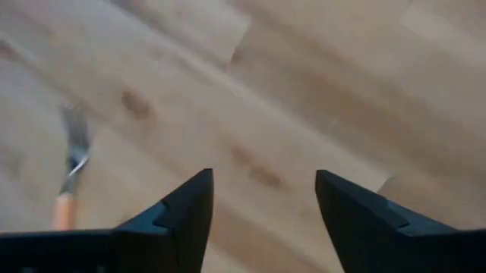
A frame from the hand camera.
### How far is the fork at <70, 171> laterally from where the fingertips are? No need to be exact.
189 mm left.

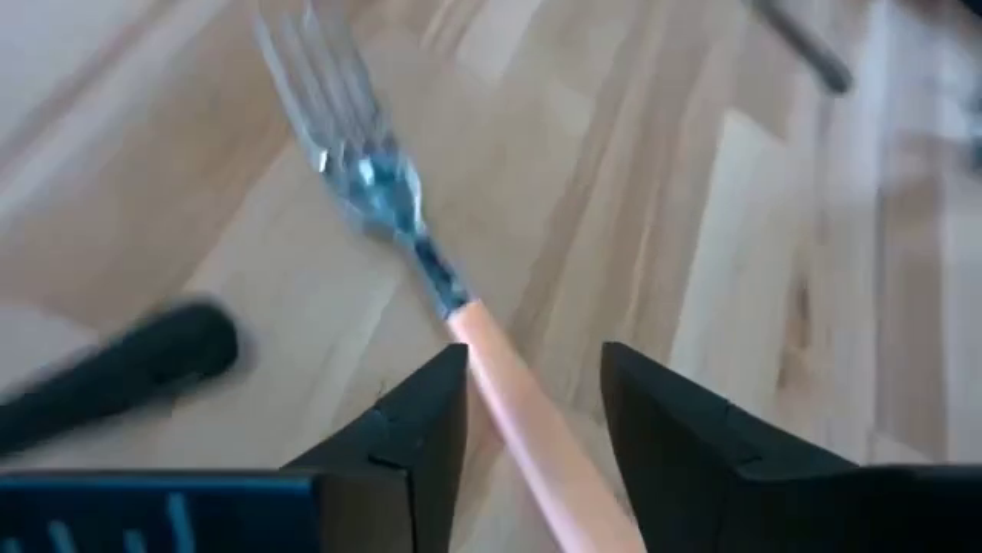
### How far is the orange-handled fork at <507, 383> laterally from where the fingertips are? No need to be exact.
7 mm left.

